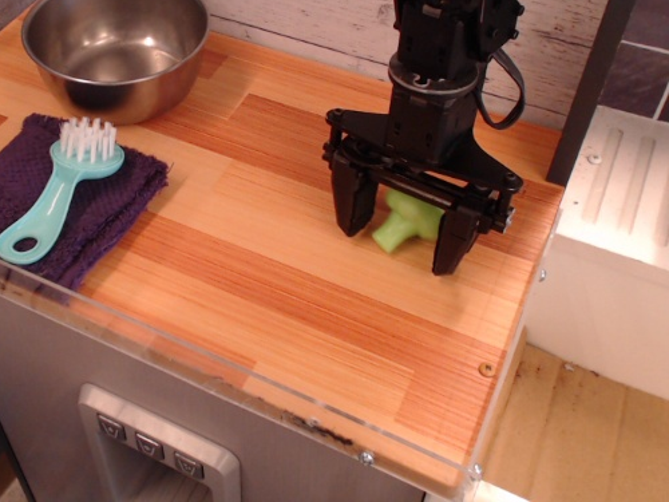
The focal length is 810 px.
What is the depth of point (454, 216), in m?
0.39
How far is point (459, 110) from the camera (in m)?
0.38
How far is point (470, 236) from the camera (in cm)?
39.3
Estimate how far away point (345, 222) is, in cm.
44.1
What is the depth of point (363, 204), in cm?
44.3
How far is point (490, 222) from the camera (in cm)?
39.2
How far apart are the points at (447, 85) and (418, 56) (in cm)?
1.8
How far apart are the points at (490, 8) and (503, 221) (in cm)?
10.7
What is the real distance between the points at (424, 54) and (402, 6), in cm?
2.5
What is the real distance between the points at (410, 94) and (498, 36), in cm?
4.5
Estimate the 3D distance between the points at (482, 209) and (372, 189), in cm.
7.2
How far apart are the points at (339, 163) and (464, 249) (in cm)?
7.6
